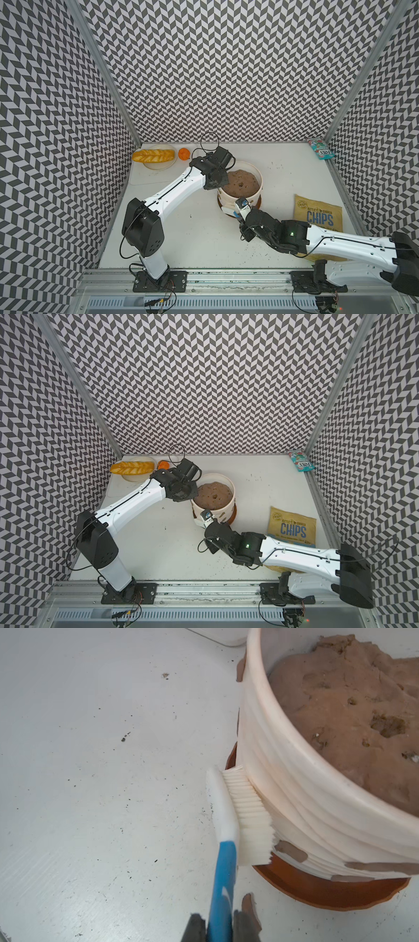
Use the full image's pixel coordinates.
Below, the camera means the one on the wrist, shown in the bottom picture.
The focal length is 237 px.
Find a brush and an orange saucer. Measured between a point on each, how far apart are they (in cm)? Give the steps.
Brush: pixel (224, 818), depth ~ 11.6 cm
Orange saucer: pixel (328, 893), depth ~ 21.4 cm
Difference in the image plane ~ 12.8 cm
Depth difference = 21.4 - 11.6 = 9.8 cm
Distance = sqrt(difference in the image plane**2 + depth difference**2) = sqrt(12.8**2 + 9.8**2) = 16.1 cm
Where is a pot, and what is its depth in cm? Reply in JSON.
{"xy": [308, 798], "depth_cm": 10.2}
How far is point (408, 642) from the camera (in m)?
0.187
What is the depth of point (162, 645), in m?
0.367
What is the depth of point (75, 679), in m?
0.342
